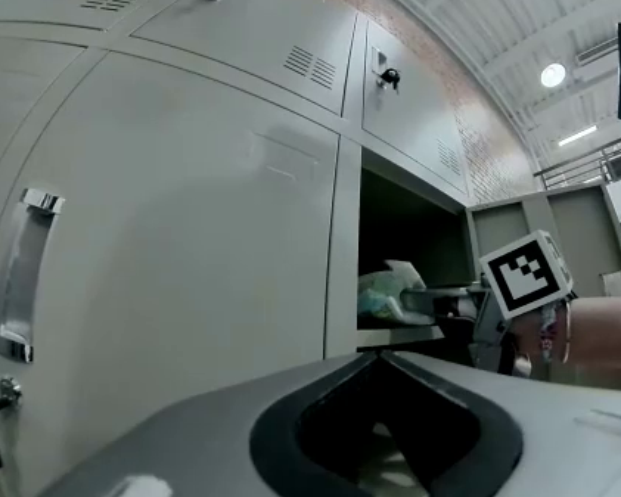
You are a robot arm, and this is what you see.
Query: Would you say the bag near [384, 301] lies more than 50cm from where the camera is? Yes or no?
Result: no
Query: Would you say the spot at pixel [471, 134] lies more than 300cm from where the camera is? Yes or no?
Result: no
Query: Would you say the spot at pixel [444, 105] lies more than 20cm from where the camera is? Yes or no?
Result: yes
